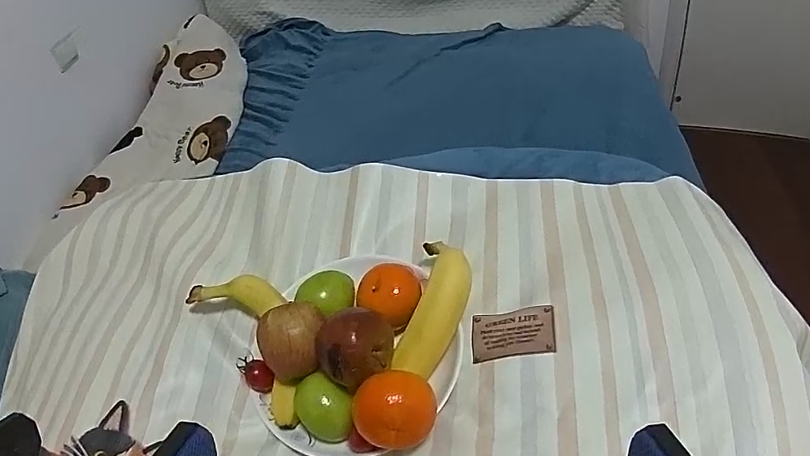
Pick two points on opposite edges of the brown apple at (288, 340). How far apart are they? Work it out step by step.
Real span ≈ 6.8 cm
Endpoints: (282, 383), (294, 302)
Span in the image = √((294 - 282)² + (383 - 302)²) = 82 px
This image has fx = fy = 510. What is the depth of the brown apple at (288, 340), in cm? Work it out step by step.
Distance = focal length · real span / span in the image = 510 · 6.8 / 82 = 42.3 cm
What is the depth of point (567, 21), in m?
1.426
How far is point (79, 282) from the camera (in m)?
0.518
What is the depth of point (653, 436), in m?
0.107
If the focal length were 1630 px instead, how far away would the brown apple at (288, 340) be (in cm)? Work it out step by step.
Distance = focal length · real span / span in the image = 1630 · 6.8 / 82 = 135.2 cm
